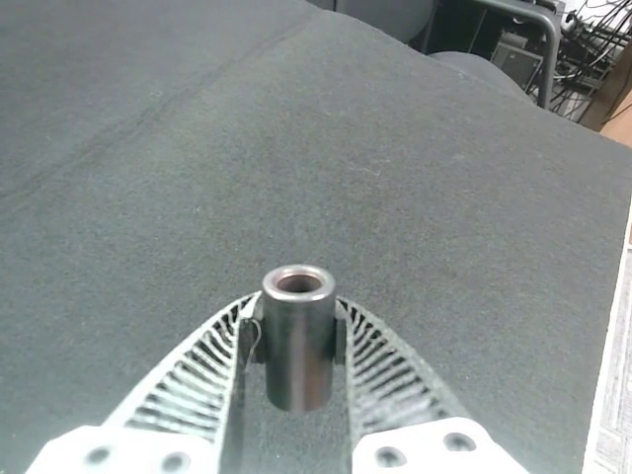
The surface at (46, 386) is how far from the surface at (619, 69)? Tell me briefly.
It comes to 72.1 in.

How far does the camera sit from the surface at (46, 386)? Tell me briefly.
Estimated at 7.4 in.

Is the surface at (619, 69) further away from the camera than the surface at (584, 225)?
yes

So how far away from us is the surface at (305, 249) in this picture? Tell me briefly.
10.0 in, roughly.

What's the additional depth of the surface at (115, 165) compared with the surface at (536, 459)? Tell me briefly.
I'd say 2.9 in.

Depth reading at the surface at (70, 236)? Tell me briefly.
I'd estimate 9.3 in.

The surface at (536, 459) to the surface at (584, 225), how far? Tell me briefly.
They're about 6.6 in apart.

